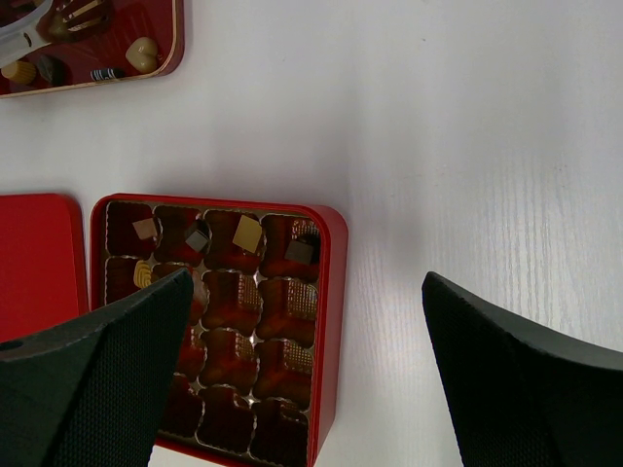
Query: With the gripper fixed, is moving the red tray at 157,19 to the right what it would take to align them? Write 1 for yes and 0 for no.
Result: 1
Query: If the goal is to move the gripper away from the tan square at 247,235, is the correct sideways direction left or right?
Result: right
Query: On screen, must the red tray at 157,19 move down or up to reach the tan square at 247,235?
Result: down
